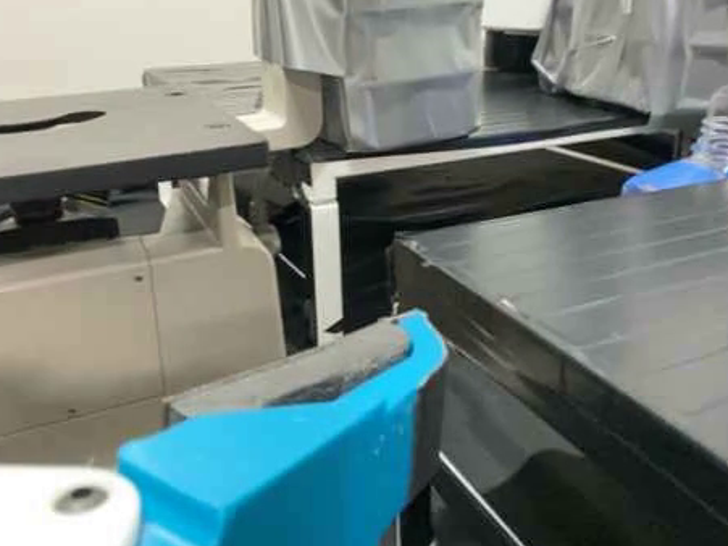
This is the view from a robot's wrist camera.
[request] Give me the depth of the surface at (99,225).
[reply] around 35.4 centimetres
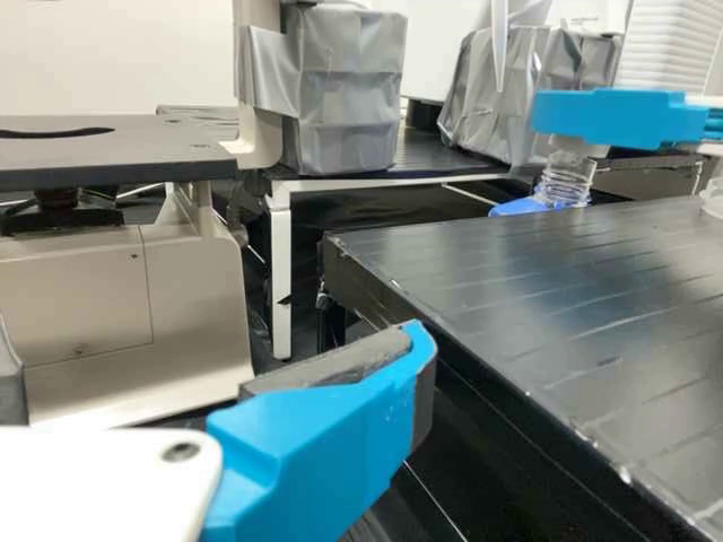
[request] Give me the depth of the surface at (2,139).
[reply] around 30.2 centimetres
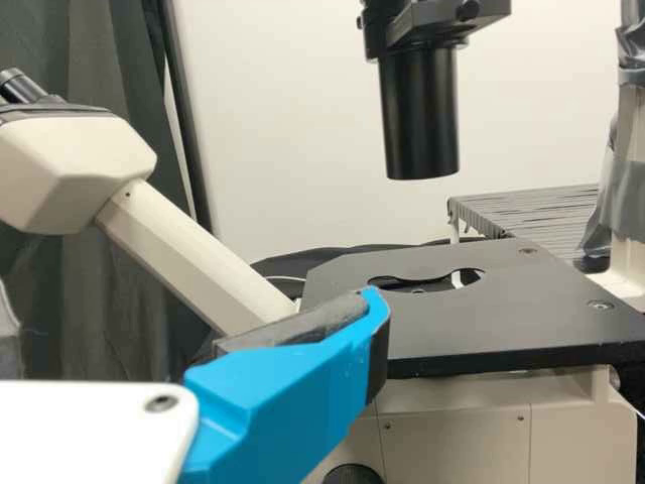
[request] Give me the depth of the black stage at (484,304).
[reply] around 27.0 centimetres
